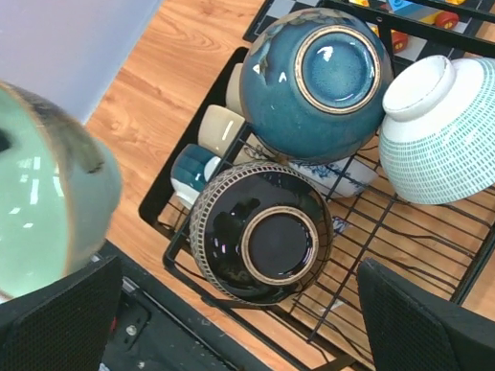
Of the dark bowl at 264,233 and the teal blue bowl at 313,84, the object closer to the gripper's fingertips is the dark bowl.
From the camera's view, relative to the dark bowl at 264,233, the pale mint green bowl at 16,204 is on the left.
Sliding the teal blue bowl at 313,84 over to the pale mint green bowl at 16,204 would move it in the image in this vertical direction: down.
